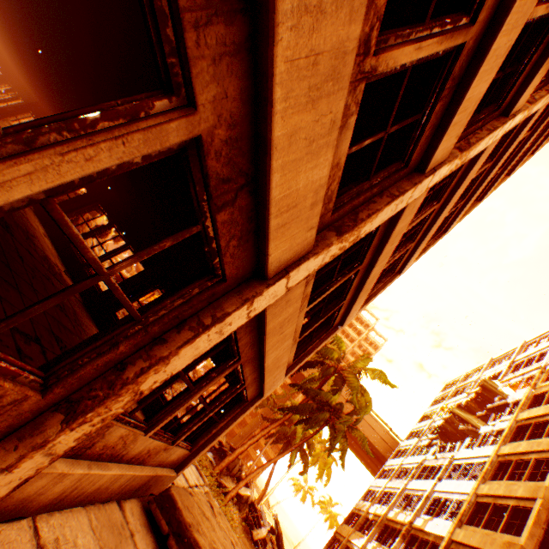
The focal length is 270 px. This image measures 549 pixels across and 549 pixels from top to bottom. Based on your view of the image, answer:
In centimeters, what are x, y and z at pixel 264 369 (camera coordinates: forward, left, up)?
(514, 18, -177)

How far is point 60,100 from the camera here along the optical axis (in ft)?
30.2

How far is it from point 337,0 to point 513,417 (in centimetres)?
2667

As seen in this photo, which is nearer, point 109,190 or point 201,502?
point 201,502

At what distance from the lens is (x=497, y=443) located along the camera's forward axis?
18.3 meters

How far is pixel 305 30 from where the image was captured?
1344 mm

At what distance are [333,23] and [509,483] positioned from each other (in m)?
22.5

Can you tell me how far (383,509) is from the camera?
2464cm

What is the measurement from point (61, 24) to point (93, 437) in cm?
636

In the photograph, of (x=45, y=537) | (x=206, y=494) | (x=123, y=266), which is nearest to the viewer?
(x=123, y=266)

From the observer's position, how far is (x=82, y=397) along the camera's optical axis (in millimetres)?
2104

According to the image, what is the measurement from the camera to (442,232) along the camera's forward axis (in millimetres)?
10516

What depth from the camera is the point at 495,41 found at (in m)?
2.83

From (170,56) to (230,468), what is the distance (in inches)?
937

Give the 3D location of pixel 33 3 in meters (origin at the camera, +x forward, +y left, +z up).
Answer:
(5.29, 4.63, 5.21)

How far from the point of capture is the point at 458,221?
11.0m

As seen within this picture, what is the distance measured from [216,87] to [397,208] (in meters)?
3.38

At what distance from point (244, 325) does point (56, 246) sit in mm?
9422

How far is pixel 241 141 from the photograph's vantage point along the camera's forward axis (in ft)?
5.46

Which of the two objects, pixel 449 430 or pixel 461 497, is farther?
pixel 449 430

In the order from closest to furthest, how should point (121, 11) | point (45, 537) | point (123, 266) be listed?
point (123, 266)
point (45, 537)
point (121, 11)

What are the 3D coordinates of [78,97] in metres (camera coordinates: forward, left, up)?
(6.64, 4.74, 4.28)
